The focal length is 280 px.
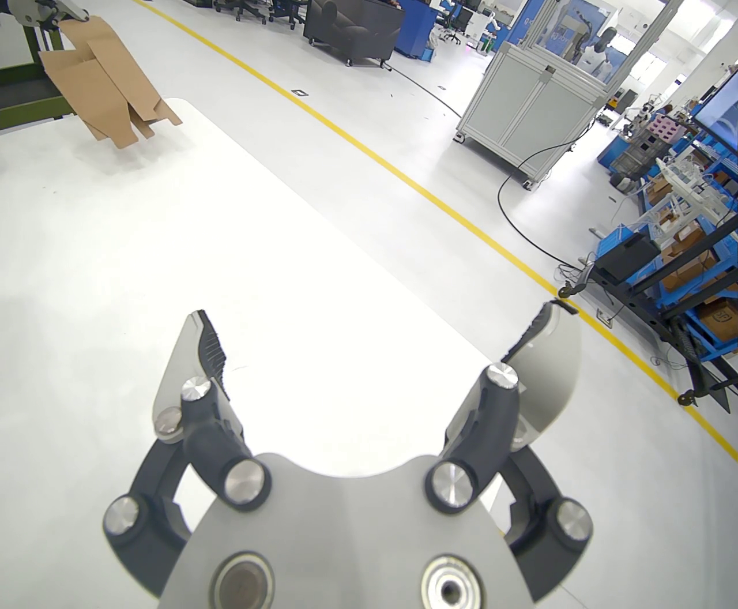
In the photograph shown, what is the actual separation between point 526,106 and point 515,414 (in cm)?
324.0

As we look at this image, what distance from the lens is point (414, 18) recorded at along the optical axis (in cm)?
390.1

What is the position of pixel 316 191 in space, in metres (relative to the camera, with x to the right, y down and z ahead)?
(-0.220, -0.621, 1.658)

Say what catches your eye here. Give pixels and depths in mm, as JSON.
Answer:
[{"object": "smooth grey floor", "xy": [369, 70], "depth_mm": 3375}, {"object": "black sofa", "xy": [351, 26], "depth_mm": 3002}]

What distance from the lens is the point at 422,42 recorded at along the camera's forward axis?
13.698 ft

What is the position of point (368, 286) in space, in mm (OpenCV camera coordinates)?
(24, -14, 481)

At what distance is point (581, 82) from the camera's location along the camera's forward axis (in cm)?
204.5

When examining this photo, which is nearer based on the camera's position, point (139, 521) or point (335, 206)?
point (139, 521)

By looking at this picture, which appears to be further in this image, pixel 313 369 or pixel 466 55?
pixel 466 55

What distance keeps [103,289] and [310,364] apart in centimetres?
29.2

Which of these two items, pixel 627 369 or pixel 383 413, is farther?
pixel 627 369

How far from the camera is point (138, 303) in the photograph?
366 mm

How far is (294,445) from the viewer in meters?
0.325

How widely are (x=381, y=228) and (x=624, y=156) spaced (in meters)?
5.582

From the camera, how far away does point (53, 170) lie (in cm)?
44.2

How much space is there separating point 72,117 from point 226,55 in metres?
2.782

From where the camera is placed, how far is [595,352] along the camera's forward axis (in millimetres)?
1520

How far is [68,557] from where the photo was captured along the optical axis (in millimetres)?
221
